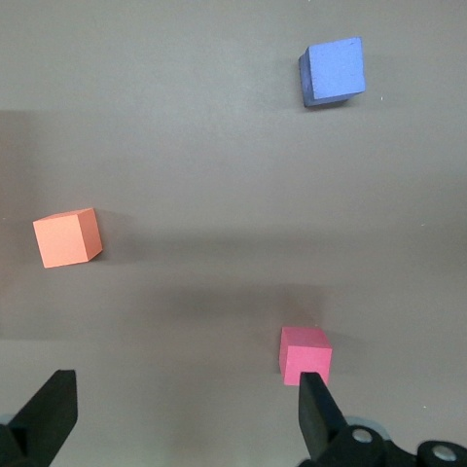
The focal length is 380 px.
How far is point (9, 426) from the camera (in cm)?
11.2
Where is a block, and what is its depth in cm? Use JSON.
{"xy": [68, 235], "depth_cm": 47.9}
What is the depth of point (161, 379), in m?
0.59
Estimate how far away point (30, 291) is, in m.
0.56
